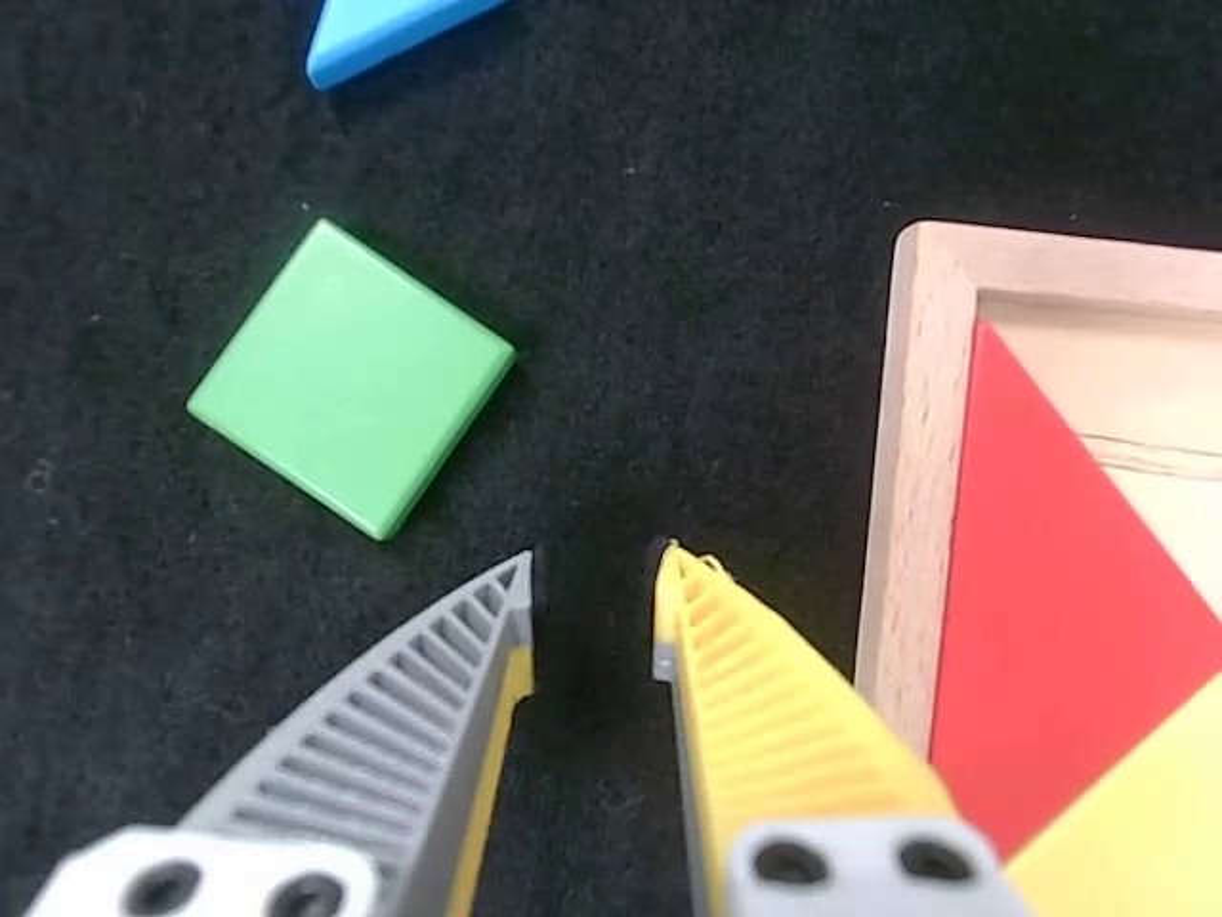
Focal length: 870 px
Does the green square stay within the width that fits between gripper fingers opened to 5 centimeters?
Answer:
Yep.
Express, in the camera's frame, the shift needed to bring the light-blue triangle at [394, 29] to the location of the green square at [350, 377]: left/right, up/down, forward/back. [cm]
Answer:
Left by 0.6 centimeters, down by 5.2 centimeters and back by 0.4 centimeters.
